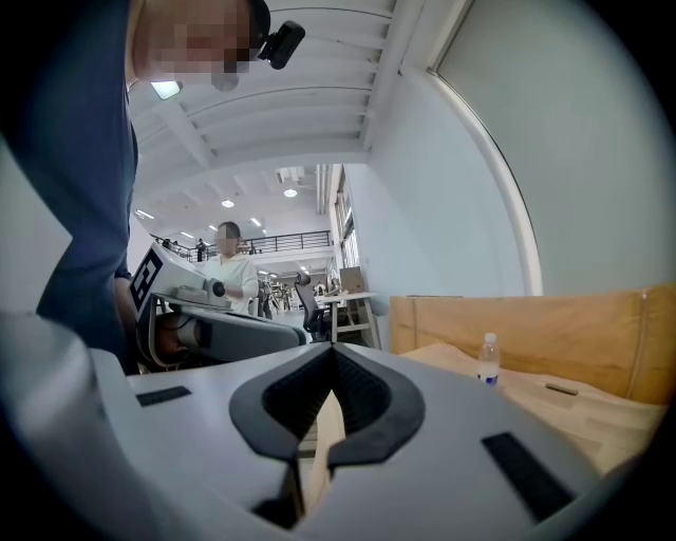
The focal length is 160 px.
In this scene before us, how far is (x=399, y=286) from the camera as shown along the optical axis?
1506 mm

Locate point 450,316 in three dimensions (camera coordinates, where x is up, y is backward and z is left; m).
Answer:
(-0.290, -0.791, -0.663)

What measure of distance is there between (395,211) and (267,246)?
5.59 m

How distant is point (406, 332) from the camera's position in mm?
1281

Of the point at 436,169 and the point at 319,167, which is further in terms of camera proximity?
the point at 319,167

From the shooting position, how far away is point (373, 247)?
85.81 inches

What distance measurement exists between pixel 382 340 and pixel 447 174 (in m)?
1.67

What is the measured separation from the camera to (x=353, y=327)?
5.435 feet

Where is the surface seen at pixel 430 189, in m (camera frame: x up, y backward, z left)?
(0.510, -0.909, -0.623)

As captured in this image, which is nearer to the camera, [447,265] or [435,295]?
[447,265]

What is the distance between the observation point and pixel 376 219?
6.371ft

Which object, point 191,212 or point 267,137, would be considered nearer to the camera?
point 267,137

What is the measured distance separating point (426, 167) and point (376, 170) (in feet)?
3.13

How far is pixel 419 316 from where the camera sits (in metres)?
1.10

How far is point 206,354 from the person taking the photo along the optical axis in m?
0.09

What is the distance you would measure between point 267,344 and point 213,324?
41mm

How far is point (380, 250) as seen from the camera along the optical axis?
1.93 metres

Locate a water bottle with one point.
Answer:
(486, 362)
